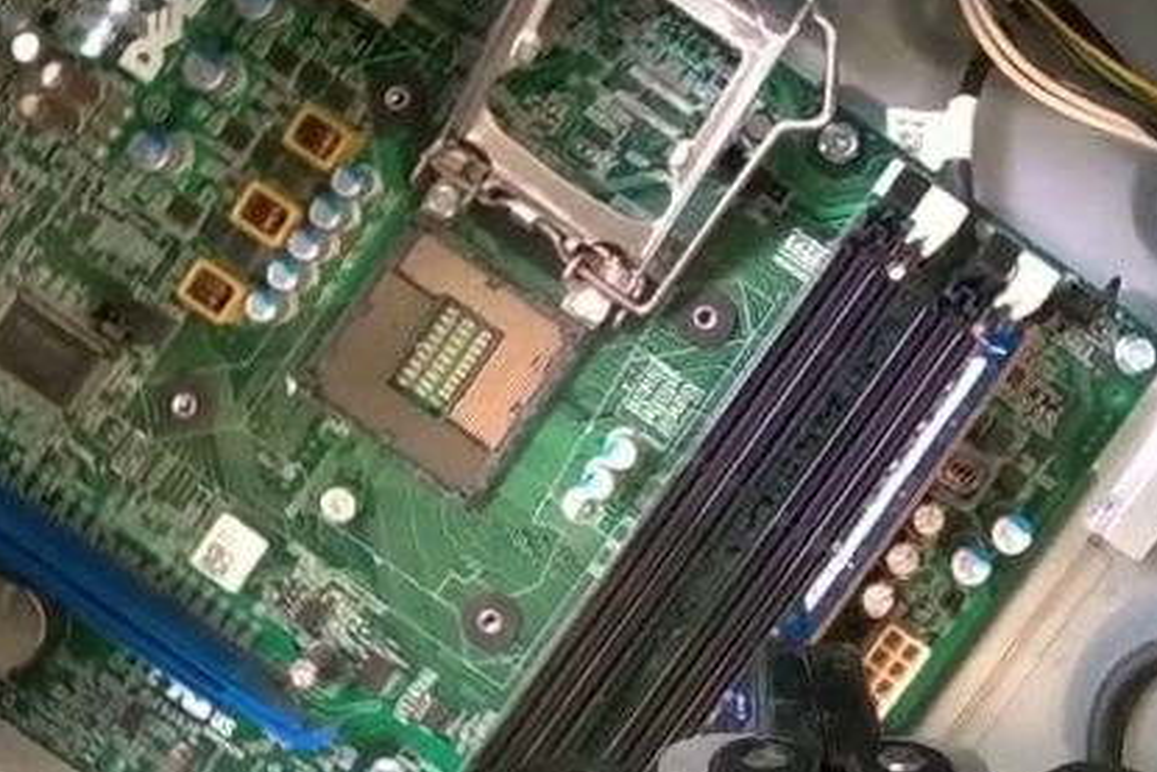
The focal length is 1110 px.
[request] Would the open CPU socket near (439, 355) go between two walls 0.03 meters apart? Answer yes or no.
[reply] No.
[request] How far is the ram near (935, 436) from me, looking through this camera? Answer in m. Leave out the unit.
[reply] 0.207
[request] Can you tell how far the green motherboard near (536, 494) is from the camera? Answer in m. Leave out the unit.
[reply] 0.220
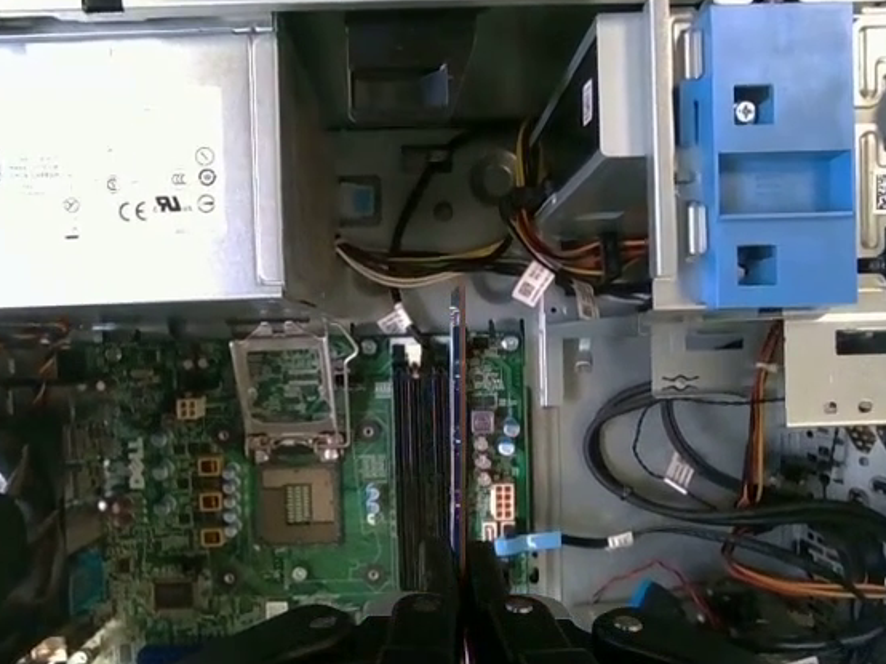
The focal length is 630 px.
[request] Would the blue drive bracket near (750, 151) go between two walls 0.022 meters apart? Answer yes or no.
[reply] No.
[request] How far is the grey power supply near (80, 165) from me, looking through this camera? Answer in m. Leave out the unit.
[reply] 0.180
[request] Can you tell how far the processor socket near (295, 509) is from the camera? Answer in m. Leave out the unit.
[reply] 0.325
